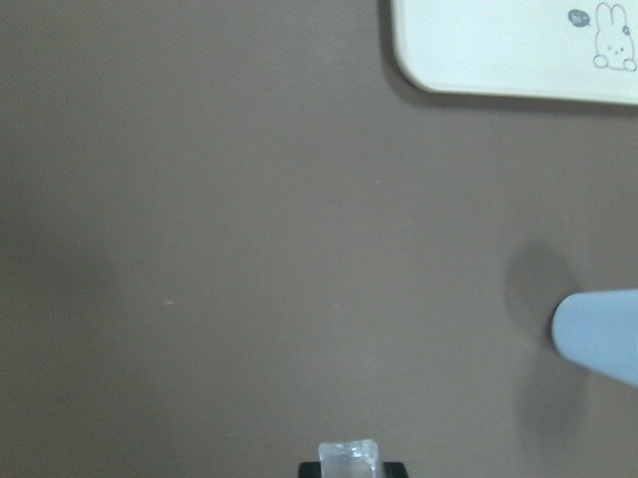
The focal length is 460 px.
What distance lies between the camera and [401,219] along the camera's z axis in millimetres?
344

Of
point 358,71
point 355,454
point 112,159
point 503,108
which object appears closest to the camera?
point 355,454

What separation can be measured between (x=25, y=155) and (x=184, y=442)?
190 mm

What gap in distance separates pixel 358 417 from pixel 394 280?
10.0cm

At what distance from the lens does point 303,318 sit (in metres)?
0.313

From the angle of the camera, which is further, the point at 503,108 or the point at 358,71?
the point at 503,108

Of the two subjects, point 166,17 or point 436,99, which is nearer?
point 166,17

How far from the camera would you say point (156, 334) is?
27.8cm

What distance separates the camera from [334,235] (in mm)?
323

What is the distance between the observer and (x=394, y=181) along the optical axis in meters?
0.343

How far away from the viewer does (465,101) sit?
370 mm

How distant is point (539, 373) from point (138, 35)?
0.392 meters

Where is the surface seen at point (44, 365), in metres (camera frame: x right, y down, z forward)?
(-0.152, 0.069, 0.256)

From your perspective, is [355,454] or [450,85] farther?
[450,85]

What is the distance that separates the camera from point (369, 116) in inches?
13.27

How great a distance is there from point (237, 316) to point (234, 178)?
0.290 ft

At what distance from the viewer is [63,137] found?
0.264m

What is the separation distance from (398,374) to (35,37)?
0.314 m

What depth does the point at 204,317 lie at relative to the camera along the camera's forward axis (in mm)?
289

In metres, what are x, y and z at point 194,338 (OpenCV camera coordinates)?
(-0.077, 0.060, 0.286)

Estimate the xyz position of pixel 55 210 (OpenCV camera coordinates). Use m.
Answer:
(-0.149, -0.018, 0.261)

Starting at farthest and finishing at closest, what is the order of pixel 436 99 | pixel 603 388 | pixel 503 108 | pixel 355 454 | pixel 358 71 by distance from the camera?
1. pixel 603 388
2. pixel 503 108
3. pixel 436 99
4. pixel 358 71
5. pixel 355 454
